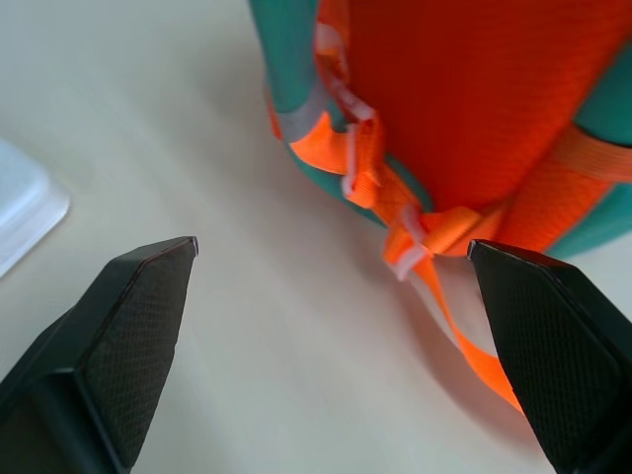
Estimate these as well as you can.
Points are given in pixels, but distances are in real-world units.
Please give distance of pixel (384, 180) from pixel (544, 416). Round it. Use a full sentence.
Answer: The real-world distance between pixel (384, 180) and pixel (544, 416) is approximately 11 centimetres.
whats closer to the camera pixel (87, 426) or pixel (389, 216)
Use a full sentence.
Answer: For pixel (87, 426) versus pixel (389, 216), closer to the camera is pixel (87, 426).
How far does the camera sit from pixel (159, 324)? Round it. Use a full sentence.
Answer: The estimated depth of pixel (159, 324) from the camera is 8 centimetres.
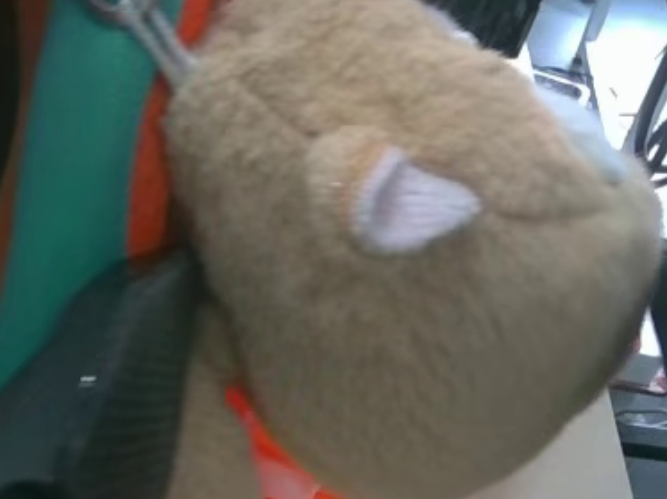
Please give distance of pixel (540, 249) from pixel (455, 408). Round it. Use a full sentence.
Answer: The real-world distance between pixel (540, 249) and pixel (455, 408) is approximately 2 centimetres.
How far does the camera sit from pixel (455, 408)? Round it. Use a full sentence.
Answer: The estimated depth of pixel (455, 408) from the camera is 9 centimetres.
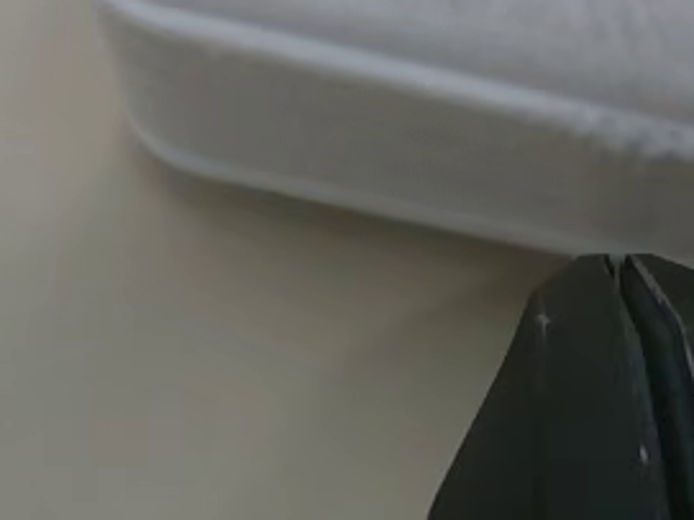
Please give distance of pixel (480, 454) from pixel (152, 73). Round it. Use a full sentence.
Answer: The real-world distance between pixel (480, 454) and pixel (152, 73) is approximately 5 centimetres.
How far does the camera sit from pixel (577, 149)? Round it. Use a full sentence.
Answer: The estimated depth of pixel (577, 149) from the camera is 9 centimetres.
